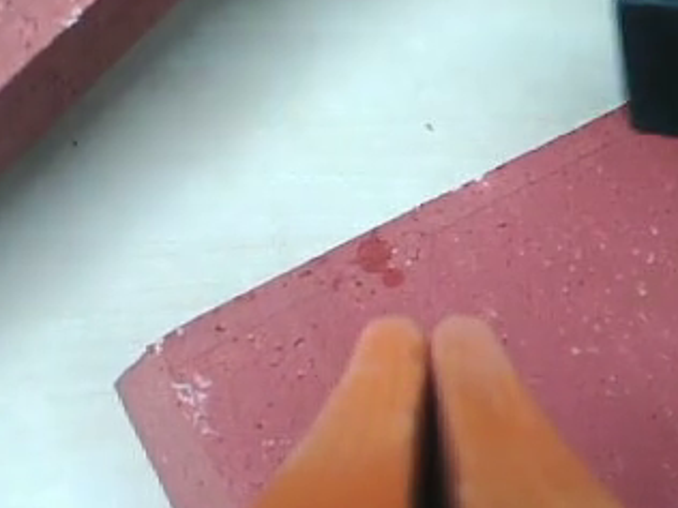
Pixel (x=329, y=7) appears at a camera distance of 0.364 metres.
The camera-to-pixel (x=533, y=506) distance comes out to 0.080 metres.
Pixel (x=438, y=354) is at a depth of 0.107 metres.
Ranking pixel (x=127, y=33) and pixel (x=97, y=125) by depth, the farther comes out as pixel (x=97, y=125).
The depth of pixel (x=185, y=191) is 0.322 metres.
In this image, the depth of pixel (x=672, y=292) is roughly 0.309 metres.
